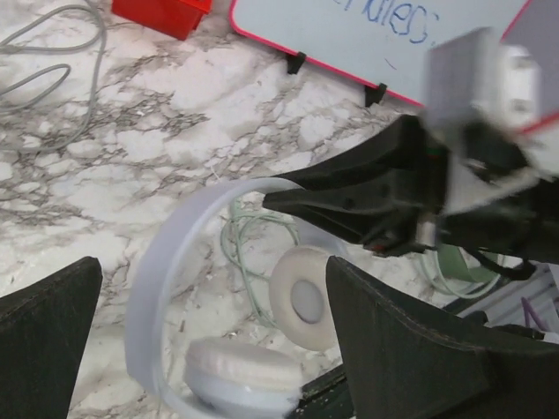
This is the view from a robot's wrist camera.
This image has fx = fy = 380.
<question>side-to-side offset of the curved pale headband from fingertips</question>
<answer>The lateral shift required before the jaws line up with the curved pale headband is 3.5 centimeters left.</answer>
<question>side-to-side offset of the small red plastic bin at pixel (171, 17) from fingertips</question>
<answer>The lateral shift required before the jaws line up with the small red plastic bin is 6.5 centimeters left.</answer>
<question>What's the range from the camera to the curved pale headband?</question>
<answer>The curved pale headband has a depth from the camera of 20.9 centimeters.</answer>
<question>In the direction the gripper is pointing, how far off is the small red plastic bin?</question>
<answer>Only counting the approach direction, the small red plastic bin is forward of the fingertip plane by 42.0 centimeters.</answer>
